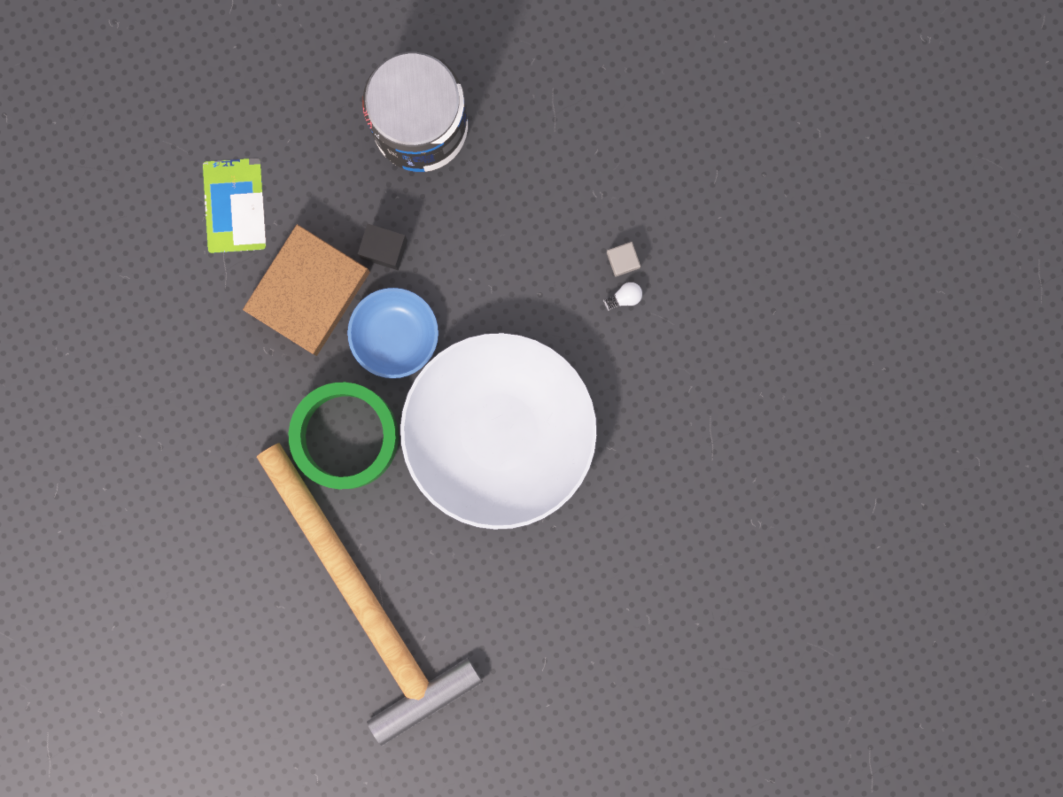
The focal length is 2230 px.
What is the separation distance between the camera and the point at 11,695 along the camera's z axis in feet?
6.823

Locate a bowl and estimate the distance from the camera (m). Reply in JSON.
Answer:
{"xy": [498, 430], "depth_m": 2.085}

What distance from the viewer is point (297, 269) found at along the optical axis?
2.057m

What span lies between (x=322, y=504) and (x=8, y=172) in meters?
0.430

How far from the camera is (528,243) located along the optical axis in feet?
6.876

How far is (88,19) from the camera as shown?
82.84 inches

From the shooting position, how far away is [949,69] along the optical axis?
210.2 centimetres

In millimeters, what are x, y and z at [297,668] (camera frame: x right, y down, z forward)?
(-218, 251, 2081)

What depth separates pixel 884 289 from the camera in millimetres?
2094

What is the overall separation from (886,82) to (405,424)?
55.5 centimetres

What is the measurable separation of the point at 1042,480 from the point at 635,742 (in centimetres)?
45.2

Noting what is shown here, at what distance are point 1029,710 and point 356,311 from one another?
72.8cm

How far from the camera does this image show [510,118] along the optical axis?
210.0 cm

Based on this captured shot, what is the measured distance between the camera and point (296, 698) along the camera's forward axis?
2.079 metres

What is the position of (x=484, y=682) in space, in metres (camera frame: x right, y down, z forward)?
(-0.044, 0.264, 2.080)
